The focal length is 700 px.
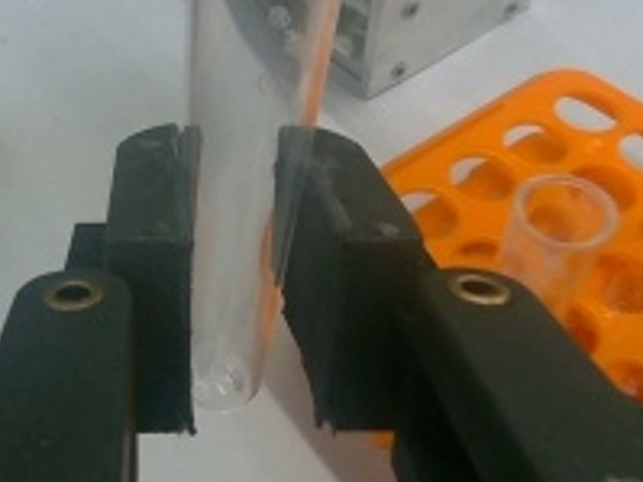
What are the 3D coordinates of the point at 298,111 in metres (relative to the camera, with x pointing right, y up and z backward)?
(-0.002, 0.012, -0.066)

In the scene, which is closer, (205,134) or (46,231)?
(205,134)

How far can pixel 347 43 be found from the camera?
0.983ft

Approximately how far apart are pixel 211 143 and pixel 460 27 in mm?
269

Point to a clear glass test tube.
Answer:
(243, 111)

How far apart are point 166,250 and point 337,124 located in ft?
0.77

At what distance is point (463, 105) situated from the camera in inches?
12.00

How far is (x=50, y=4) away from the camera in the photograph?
0.34 metres

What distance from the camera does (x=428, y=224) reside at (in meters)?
0.21

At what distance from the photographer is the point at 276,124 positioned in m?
0.07

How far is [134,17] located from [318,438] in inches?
8.87

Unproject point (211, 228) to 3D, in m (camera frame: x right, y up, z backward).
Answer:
(-0.012, 0.001, -0.075)

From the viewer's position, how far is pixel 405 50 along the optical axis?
297mm

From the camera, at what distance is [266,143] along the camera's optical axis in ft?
0.22

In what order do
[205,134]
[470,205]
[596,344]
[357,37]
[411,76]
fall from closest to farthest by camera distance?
[205,134], [596,344], [470,205], [357,37], [411,76]

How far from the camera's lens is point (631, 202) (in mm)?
213

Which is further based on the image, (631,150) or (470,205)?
(631,150)

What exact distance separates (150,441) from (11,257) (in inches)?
3.56
